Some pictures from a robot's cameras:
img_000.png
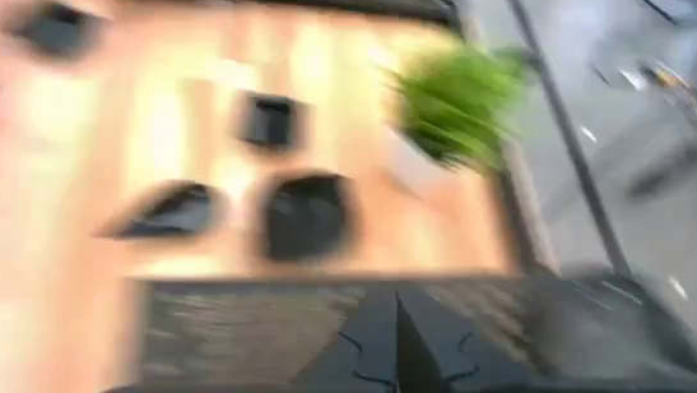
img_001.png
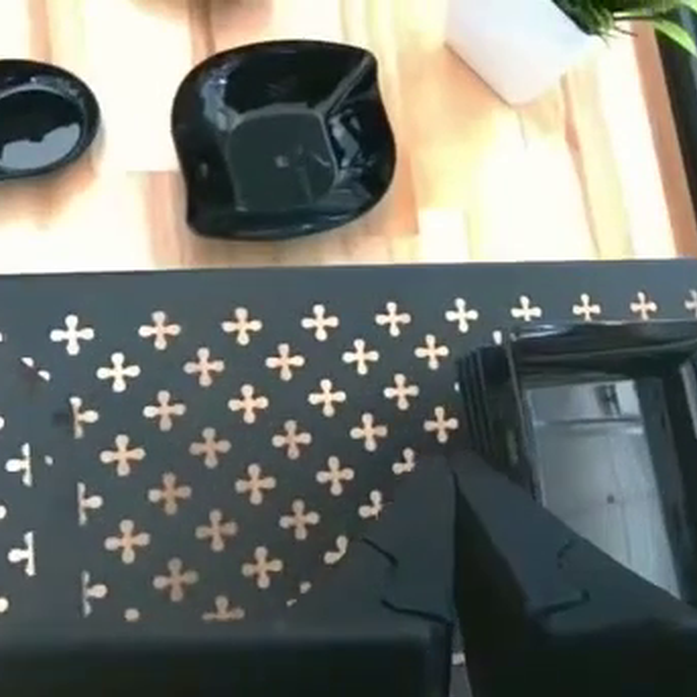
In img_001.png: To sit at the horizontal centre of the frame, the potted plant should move left.
